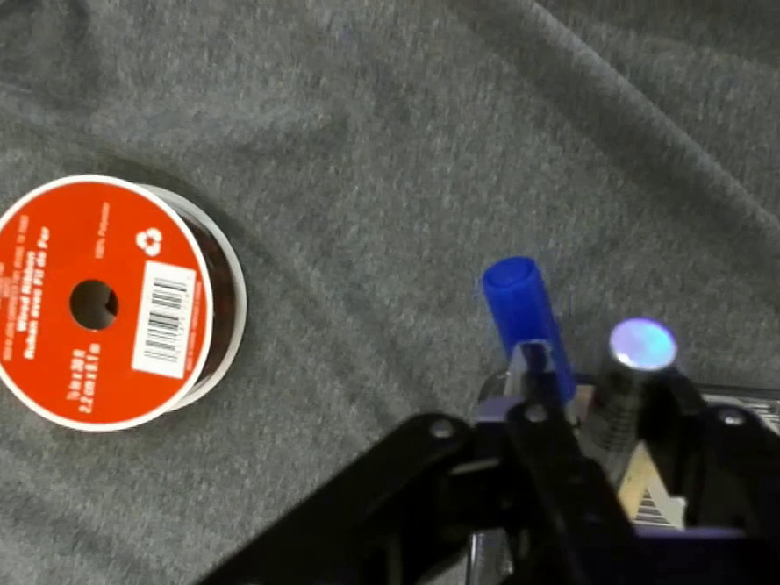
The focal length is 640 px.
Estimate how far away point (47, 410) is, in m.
0.263
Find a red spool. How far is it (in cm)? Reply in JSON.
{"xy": [130, 306], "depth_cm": 25.9}
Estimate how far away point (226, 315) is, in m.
0.267
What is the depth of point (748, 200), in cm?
25.7
